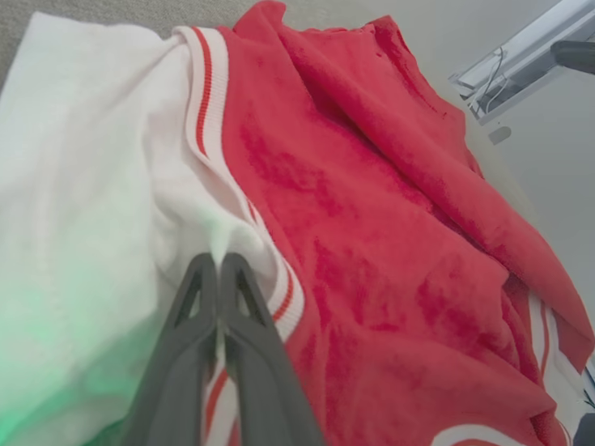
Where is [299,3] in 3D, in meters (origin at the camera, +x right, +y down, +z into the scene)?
(0.002, -0.165, 0.294)

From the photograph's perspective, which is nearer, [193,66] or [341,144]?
[193,66]

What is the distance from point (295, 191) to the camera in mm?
185

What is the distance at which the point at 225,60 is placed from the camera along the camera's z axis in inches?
6.74

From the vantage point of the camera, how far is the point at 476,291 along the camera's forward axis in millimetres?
221

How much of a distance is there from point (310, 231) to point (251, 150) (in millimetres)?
44

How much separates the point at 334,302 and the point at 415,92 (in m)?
0.233

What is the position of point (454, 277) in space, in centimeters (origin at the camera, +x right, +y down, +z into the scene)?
(7.6, 2.7, 21.4)

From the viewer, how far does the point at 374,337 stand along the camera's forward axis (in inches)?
6.94

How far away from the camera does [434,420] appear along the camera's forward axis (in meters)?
0.190

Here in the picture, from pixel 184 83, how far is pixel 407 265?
13.0 cm

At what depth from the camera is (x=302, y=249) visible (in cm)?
17.3

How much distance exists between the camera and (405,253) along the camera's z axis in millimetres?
200

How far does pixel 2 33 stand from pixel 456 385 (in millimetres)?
237

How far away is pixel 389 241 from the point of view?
7.82 inches

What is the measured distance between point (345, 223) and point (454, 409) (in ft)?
0.325

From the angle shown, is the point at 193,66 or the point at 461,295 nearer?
the point at 193,66

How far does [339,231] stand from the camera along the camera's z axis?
0.189 m

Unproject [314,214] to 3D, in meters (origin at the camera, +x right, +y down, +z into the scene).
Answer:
(0.007, -0.004, 0.186)
